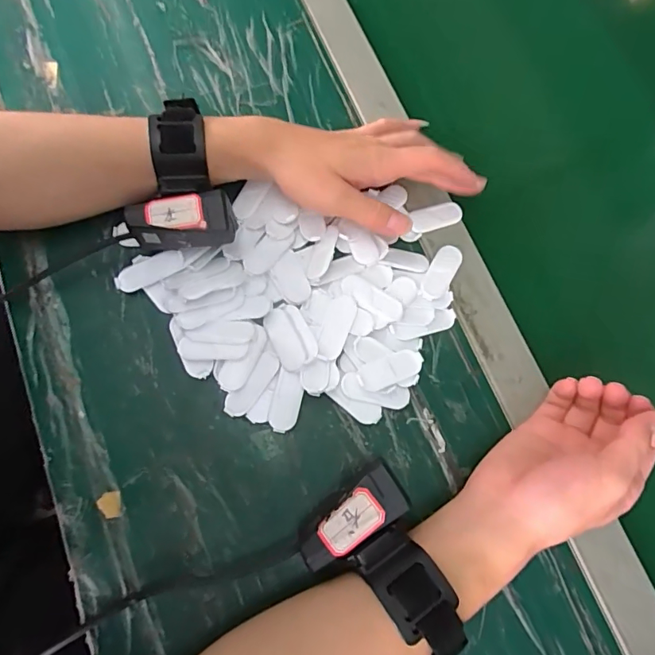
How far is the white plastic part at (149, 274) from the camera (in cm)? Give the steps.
Opposite edges: (115, 285), (183, 256)
Real size: about 5.4 cm
Size in the image = sqrt((183 - 115)^2 + (285 - 256)^2) = 74 px
Focal length: about 470 px
Depth = focal length * real size / size in the image = 470 * 5.4 / 74 = 34.3 cm
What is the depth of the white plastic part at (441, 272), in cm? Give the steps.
Opposite edges: (454, 246), (428, 299)
Real size: about 4.5 cm
Size in the image = sqrt((454 - 428)^2 + (299 - 246)^2) = 59 px
Depth = focal length * real size / size in the image = 470 * 4.5 / 59 = 35.8 cm
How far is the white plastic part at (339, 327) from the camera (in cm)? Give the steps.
Opposite edges: (348, 295), (321, 359)
Real size: about 4.9 cm
Size in the image = sqrt((348 - 321)^2 + (359 - 295)^2) = 69 px
Depth = focal length * real size / size in the image = 470 * 4.9 / 69 = 33.4 cm
